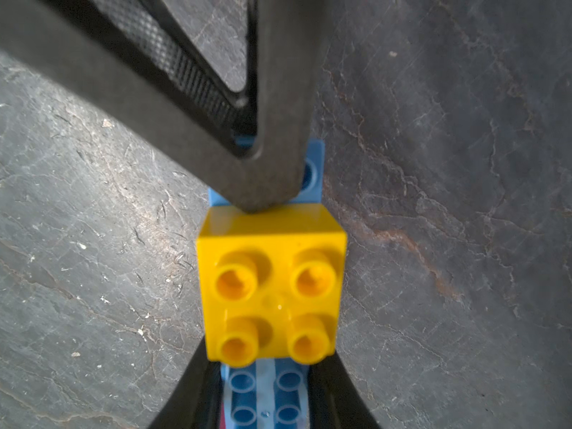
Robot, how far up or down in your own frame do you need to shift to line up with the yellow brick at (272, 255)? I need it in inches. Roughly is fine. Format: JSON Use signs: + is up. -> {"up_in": 2}
